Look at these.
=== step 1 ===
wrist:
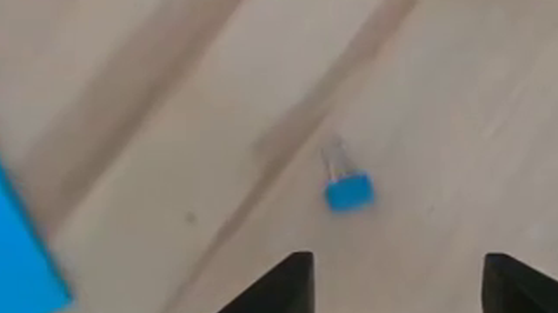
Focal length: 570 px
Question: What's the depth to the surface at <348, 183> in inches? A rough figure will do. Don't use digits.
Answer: eight inches

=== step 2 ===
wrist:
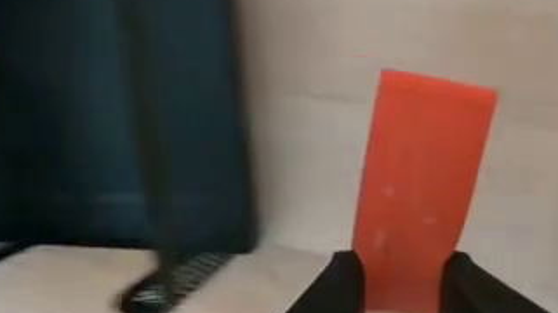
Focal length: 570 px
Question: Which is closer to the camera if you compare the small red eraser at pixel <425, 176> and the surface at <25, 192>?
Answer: the small red eraser at pixel <425, 176>

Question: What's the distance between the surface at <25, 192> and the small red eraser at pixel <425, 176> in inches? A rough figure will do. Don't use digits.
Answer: six inches

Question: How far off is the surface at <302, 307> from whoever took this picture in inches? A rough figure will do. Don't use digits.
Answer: three inches

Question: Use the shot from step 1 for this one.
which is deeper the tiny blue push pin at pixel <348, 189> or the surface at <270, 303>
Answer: the tiny blue push pin at pixel <348, 189>

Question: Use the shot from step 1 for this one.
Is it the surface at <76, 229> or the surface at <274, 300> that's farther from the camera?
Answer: the surface at <76, 229>

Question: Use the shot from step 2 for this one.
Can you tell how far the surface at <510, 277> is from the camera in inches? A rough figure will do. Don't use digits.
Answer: six inches

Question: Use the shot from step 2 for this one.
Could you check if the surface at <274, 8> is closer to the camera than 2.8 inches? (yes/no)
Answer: no

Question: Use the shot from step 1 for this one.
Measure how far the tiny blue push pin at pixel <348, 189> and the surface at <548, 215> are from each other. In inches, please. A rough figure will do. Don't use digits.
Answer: three inches

